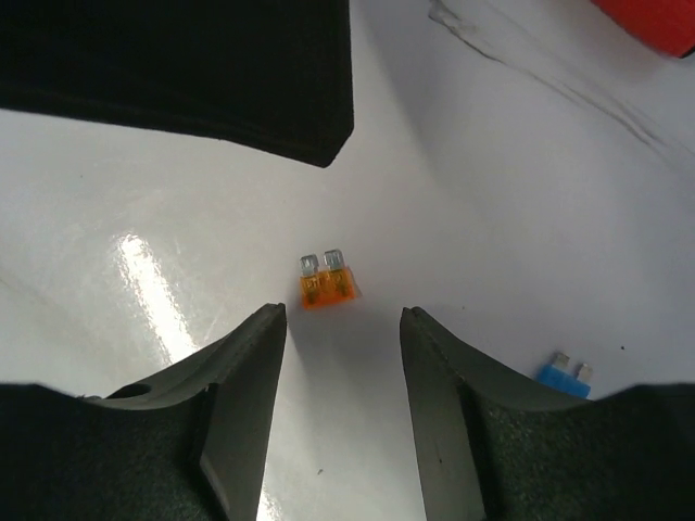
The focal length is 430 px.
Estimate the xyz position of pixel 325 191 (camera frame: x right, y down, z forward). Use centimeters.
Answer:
(-0.9, -2.6, 15.6)

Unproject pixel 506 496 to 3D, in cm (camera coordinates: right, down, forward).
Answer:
(2.2, 3.4, 6.1)

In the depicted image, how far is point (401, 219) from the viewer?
156 millimetres

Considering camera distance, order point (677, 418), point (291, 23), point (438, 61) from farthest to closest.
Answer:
point (438, 61)
point (291, 23)
point (677, 418)

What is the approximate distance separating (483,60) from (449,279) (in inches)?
3.15

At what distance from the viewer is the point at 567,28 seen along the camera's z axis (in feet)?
0.49

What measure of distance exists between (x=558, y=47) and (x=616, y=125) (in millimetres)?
35

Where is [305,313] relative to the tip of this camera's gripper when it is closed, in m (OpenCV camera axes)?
(-0.011, 0.001, 0.010)

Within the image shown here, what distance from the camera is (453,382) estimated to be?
81 millimetres

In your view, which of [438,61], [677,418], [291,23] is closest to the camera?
[677,418]

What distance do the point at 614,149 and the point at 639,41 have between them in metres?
0.04

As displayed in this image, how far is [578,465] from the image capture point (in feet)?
0.14

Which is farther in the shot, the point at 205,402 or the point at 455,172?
the point at 455,172

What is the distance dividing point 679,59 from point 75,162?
0.22 meters

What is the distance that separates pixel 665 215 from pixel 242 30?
15.8 cm

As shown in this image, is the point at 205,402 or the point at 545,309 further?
the point at 545,309

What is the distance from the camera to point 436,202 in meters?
0.15

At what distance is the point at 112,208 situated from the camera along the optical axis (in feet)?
0.52

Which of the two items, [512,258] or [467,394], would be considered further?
[512,258]

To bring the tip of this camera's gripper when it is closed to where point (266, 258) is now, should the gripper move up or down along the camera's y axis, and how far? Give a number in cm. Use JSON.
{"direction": "up", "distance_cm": 2.0}

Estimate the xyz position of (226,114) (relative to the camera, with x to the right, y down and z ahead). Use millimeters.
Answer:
(-21, -25, 73)

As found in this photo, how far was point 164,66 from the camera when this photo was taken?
6.2 cm

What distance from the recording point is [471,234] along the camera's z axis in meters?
0.15

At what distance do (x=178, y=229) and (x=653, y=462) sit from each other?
0.512 feet

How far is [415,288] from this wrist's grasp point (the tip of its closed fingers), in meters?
0.03

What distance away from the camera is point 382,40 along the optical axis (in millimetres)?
153

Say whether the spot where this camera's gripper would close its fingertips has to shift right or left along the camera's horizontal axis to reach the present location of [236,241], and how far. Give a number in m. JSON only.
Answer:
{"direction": "left", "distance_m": 0.037}
